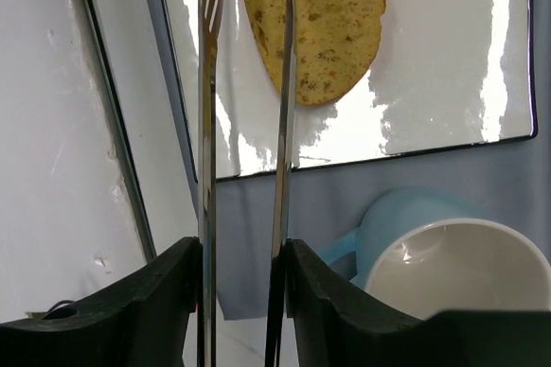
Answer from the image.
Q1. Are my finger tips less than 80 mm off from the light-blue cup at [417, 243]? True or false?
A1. False.

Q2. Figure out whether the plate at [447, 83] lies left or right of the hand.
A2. Right.

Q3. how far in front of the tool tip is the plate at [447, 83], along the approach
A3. About 117 mm.

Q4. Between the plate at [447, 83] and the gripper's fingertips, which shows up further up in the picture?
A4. The plate at [447, 83].

